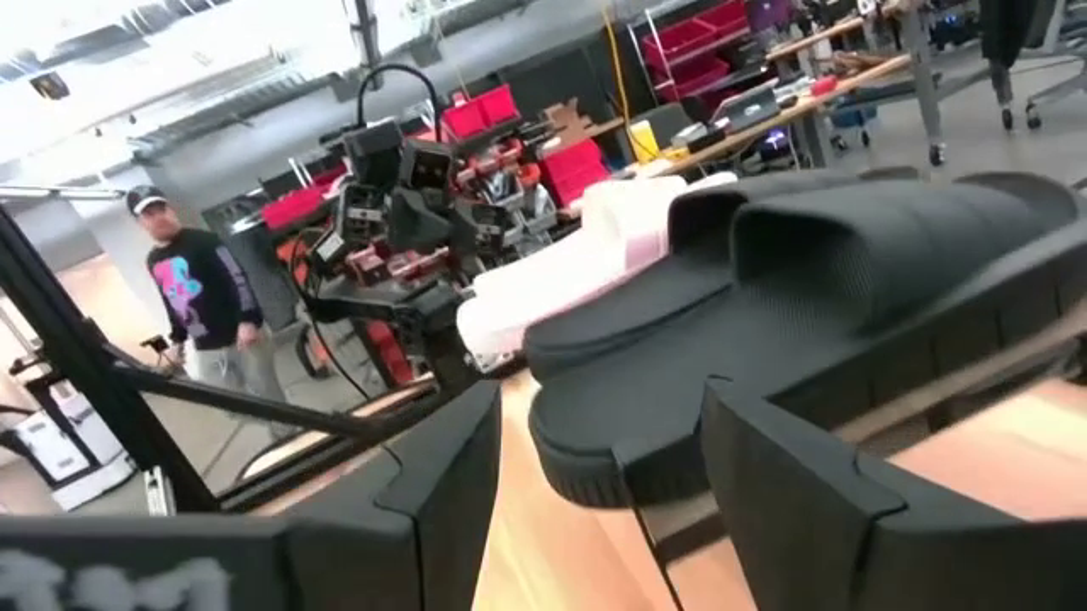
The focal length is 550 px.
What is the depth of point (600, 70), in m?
4.828
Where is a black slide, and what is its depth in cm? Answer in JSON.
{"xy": [904, 274], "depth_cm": 17.0}
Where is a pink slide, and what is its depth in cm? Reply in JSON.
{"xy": [571, 272], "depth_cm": 39.4}
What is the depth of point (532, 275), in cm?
44.8
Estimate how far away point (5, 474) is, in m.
3.884
